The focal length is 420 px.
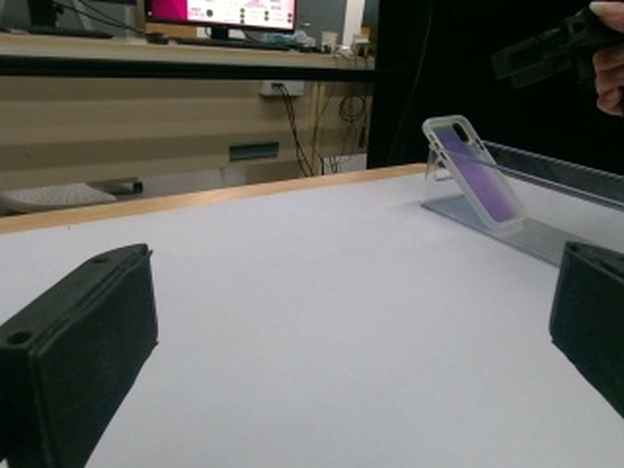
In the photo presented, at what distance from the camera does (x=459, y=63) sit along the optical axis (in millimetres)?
1241

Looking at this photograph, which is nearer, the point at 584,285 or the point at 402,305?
the point at 584,285

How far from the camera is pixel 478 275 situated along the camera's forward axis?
1.169 ft

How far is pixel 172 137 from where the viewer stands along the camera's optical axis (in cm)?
142.2

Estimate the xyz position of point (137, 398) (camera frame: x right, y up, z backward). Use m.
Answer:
(-0.087, -0.082, -0.210)

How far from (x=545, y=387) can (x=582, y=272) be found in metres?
0.195

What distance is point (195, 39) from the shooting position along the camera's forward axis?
1.543 metres

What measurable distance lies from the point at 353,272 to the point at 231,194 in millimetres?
255

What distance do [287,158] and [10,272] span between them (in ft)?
4.760

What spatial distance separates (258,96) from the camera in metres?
1.530

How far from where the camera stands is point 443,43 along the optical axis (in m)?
1.273

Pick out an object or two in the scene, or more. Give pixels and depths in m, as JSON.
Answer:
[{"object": "phone case", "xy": [478, 176], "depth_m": 0.454}, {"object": "tray", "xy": [595, 195], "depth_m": 0.380}]

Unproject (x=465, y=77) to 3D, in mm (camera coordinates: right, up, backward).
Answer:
(445, 458, -1233)

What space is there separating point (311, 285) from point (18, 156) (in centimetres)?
124.0

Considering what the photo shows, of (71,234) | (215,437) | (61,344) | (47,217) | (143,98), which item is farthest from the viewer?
(143,98)

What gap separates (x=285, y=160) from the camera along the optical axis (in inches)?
67.12

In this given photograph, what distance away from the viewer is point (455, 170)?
0.444 m

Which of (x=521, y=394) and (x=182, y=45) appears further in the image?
(x=182, y=45)
